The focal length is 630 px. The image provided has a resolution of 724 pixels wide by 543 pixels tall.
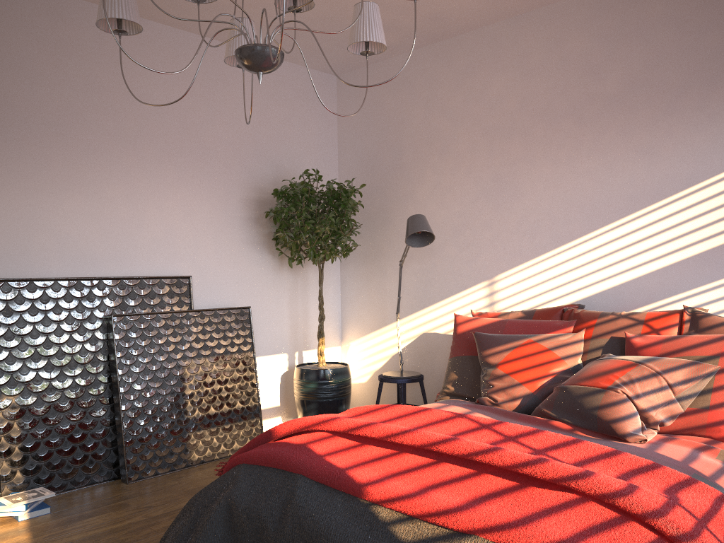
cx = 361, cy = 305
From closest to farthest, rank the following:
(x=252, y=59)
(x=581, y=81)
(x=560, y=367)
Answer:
(x=252, y=59)
(x=560, y=367)
(x=581, y=81)

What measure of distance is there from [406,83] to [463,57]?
0.53 meters

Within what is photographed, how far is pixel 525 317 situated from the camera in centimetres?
387

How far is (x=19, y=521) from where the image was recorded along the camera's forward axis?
3.19 meters

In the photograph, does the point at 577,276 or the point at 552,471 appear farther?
the point at 577,276

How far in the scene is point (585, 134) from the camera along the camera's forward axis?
3.84m

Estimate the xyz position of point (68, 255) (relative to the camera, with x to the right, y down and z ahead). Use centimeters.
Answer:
(-176, -30, 375)

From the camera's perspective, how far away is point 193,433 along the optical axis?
4089mm

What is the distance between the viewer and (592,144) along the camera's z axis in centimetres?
381

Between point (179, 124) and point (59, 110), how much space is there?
31.3 inches

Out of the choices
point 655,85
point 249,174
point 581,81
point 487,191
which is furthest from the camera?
point 249,174

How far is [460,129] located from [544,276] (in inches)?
48.9

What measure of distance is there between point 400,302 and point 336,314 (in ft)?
2.25

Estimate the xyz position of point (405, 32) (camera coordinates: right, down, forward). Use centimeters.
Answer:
(30, -191, 438)

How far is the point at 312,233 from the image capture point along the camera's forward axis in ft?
15.5

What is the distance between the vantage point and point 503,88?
4.21m

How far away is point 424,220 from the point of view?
157 inches

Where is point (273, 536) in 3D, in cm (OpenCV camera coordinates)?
(-33, 85, 230)

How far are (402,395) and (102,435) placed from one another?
1.97 metres

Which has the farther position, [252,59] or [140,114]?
[140,114]

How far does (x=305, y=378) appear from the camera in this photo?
15.1 feet

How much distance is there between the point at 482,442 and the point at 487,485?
1.06 ft
